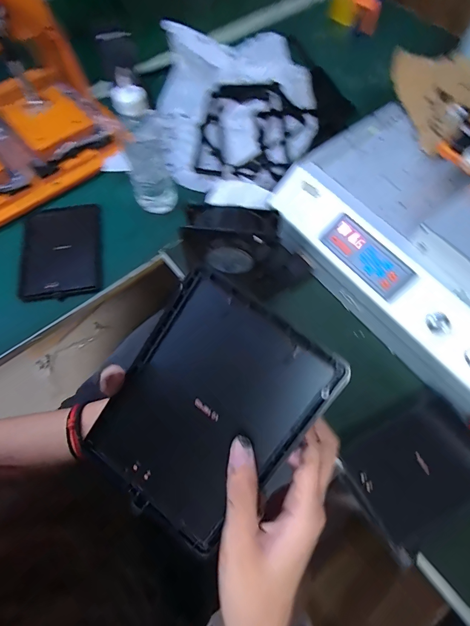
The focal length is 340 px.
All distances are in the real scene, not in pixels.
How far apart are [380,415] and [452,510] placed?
118 millimetres

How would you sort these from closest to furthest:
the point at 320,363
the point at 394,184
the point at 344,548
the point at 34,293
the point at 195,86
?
the point at 320,363, the point at 394,184, the point at 34,293, the point at 195,86, the point at 344,548

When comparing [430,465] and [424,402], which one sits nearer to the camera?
[430,465]

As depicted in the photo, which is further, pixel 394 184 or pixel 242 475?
pixel 394 184

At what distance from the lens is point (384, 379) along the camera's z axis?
430mm

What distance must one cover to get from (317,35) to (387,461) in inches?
37.13

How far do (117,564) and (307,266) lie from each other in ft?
1.317

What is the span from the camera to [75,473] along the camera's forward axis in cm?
29.2

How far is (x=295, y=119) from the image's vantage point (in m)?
0.580

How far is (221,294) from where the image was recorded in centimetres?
21.8

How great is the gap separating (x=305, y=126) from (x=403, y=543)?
61.1cm

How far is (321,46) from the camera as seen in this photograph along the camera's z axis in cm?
81.3

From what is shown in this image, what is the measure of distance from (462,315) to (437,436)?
0.146 metres

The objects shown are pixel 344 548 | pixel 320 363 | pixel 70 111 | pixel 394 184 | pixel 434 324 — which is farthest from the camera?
pixel 344 548

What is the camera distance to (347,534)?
773 mm

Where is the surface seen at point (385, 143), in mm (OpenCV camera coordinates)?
(200, -226, 451)

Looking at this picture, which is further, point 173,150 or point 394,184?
point 173,150

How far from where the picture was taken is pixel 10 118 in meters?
0.564

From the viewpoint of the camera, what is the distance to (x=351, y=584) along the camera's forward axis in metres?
0.720

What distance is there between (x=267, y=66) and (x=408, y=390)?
0.582 metres

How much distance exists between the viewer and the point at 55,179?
0.569 m

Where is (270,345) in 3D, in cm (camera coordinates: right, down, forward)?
(2.2, 2.1, 21.6)

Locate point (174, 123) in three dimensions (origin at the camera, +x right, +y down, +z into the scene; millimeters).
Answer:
(-109, -341, 608)
